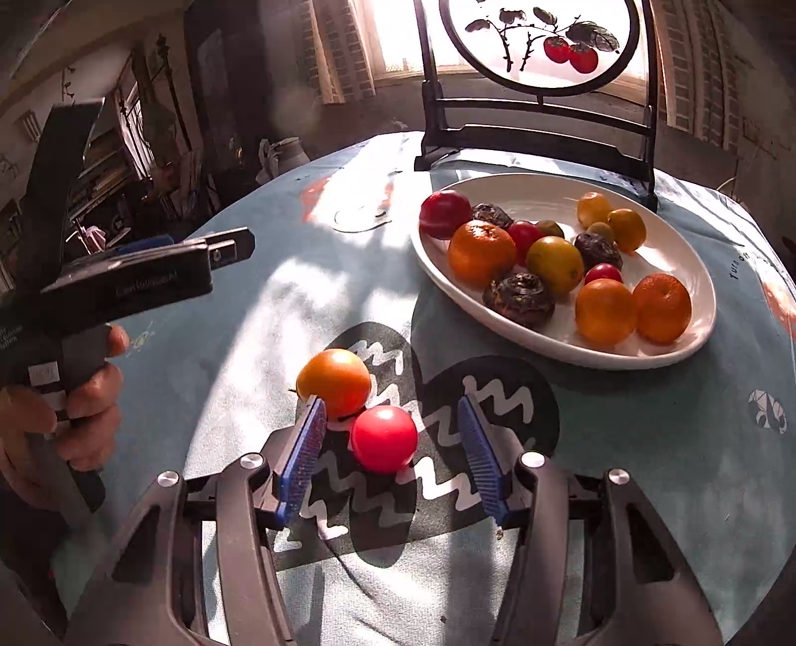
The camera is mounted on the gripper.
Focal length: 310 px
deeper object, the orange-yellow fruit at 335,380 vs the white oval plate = white oval plate
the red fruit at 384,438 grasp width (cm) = 3.0
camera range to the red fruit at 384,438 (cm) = 12.5
